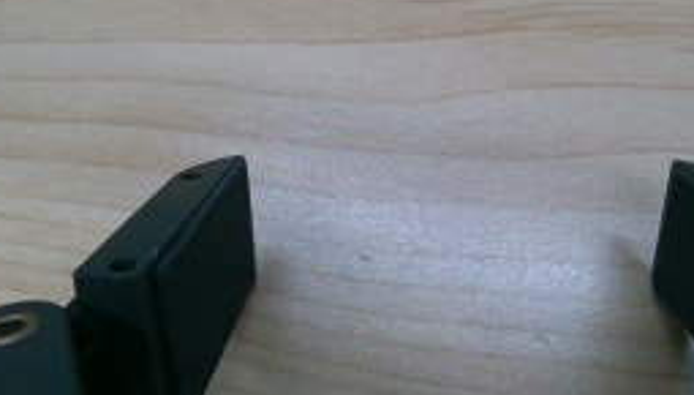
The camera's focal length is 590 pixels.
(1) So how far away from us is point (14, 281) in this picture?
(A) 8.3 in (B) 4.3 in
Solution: B
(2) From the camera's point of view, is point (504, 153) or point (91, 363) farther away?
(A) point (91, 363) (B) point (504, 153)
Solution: B
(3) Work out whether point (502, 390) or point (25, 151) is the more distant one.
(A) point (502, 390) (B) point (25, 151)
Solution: B
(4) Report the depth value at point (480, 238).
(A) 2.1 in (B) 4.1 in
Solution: B
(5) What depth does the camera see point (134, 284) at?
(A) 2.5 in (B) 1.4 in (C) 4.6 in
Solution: A
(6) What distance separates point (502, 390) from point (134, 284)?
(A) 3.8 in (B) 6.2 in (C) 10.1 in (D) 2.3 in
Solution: D
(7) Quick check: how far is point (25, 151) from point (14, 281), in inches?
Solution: 1.1 in
